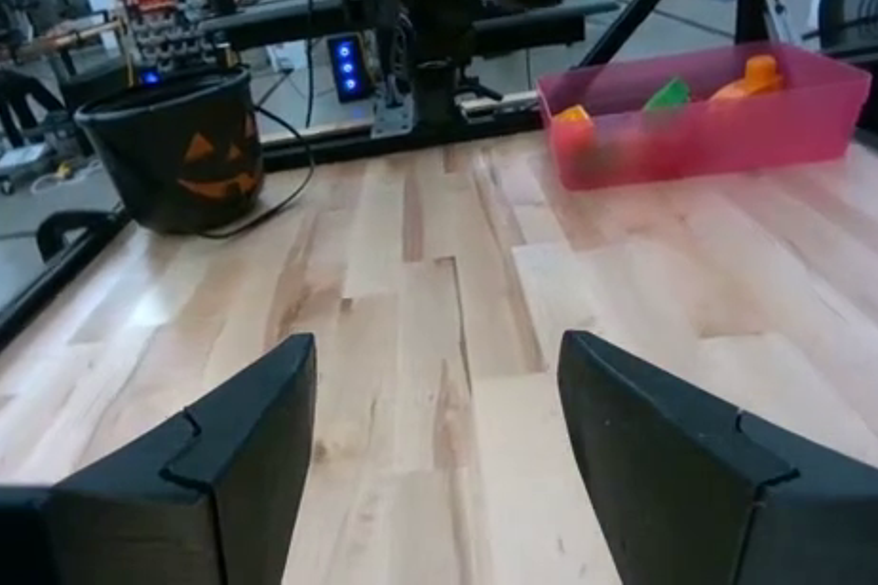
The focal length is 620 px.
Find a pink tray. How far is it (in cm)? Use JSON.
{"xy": [783, 128], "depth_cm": 50.5}
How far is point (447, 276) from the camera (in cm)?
46.1
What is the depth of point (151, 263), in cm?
57.7
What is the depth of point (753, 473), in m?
0.060
